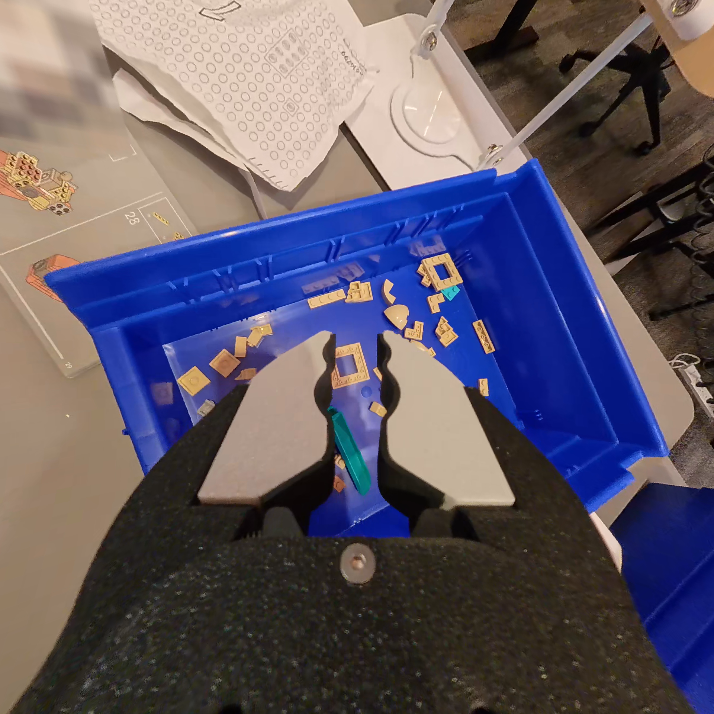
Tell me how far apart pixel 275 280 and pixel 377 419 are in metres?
0.136

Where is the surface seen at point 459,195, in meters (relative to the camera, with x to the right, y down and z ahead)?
(0.067, -0.106, 0.197)

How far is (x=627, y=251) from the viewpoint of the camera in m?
1.467

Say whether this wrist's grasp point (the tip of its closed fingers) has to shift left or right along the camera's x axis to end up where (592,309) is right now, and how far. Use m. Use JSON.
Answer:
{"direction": "right", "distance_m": 0.156}

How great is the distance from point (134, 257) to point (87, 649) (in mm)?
138

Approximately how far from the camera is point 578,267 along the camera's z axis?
19.8cm

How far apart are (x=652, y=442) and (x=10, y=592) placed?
412 millimetres

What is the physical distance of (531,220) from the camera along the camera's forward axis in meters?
0.213

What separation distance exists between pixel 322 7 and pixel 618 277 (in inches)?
72.37

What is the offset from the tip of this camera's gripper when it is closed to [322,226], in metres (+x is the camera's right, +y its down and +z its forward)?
(-0.019, -0.063, 0.023)

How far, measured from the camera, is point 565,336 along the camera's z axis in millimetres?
220

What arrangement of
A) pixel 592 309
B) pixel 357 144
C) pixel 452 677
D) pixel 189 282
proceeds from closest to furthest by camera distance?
pixel 452 677 < pixel 189 282 < pixel 592 309 < pixel 357 144

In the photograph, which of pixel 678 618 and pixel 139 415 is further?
pixel 678 618

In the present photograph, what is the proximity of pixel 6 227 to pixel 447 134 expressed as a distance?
1.219 ft

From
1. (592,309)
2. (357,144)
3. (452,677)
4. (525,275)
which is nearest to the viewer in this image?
(452,677)

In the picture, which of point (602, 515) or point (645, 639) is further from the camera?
point (602, 515)

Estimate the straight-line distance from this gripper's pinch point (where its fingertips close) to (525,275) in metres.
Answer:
0.165

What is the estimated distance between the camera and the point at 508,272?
0.797 feet

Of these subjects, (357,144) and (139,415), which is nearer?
(139,415)

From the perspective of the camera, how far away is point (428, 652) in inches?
1.61

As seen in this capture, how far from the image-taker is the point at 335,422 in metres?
0.231

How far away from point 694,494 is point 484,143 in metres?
0.459

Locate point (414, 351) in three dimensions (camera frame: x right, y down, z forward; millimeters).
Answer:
(21, -2, 112)

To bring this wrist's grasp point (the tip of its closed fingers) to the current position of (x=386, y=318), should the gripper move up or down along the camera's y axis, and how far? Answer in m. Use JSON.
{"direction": "up", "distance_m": 0.025}

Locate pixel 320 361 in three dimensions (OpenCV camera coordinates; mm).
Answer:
(-13, 2, 105)

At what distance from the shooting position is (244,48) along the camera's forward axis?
21.5 cm

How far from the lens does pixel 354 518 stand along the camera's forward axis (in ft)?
0.769
